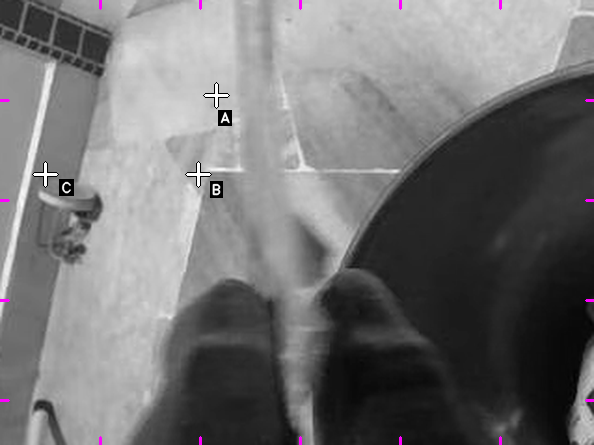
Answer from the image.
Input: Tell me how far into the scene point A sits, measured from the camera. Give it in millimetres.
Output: 968
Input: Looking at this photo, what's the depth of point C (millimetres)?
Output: 1120
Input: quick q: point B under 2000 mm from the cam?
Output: Yes.
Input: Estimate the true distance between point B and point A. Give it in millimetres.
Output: 103
